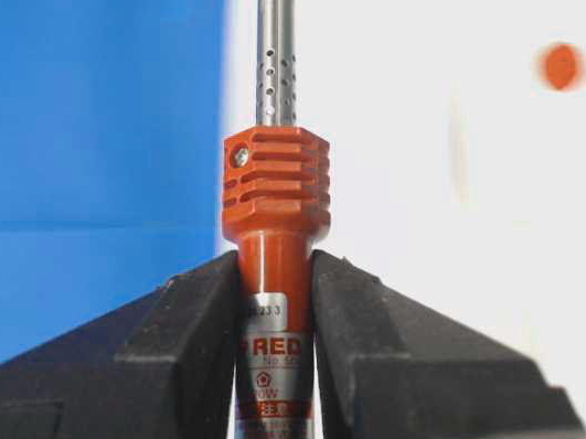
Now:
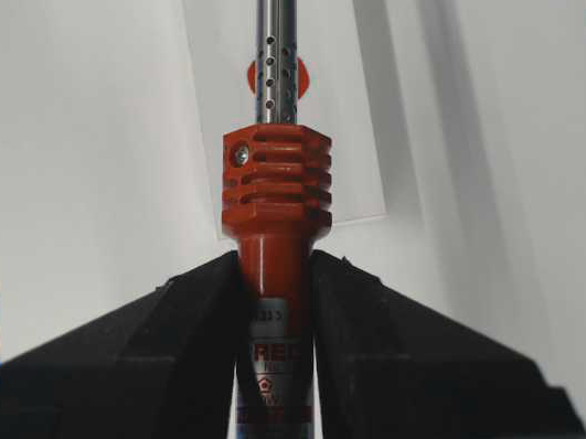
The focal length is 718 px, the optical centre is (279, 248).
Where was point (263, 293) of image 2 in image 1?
moved
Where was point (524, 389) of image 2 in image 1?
on the gripper
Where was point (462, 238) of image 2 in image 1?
out of view
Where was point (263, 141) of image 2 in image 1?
moved
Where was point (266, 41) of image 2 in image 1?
moved
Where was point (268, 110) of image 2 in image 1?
moved
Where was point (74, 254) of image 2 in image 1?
hidden
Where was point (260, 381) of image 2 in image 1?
moved
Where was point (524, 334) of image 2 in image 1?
out of view
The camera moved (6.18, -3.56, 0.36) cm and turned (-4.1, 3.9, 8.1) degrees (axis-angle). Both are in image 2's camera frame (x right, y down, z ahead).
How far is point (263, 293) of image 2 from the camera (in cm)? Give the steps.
Same point in image 1: it moved, so can't triangulate
Estimated depth ≈ 14.5 cm
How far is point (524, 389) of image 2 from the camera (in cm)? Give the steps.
Same point in image 1: it moves with the camera, so can't triangulate
Estimated depth ≈ 7.5 cm
